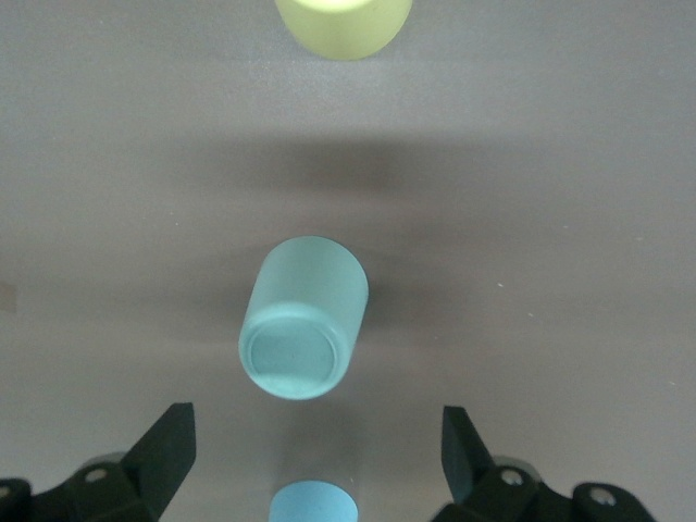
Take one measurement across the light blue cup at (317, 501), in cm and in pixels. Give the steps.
True size ≈ 6.8 cm
Edge pixels: (272, 501), (353, 501)
Size in pixels = 353 - 272 = 81 px
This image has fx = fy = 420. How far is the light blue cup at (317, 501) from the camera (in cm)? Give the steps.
Depth = focal length * true size / size in pixels = 420 * 6.8 / 81 = 35.3 cm
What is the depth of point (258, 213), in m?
0.27
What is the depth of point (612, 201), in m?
0.26
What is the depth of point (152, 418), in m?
0.33
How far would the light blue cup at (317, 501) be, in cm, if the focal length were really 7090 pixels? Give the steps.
Depth = focal length * true size / size in pixels = 7090 * 6.8 / 81 = 595.2 cm
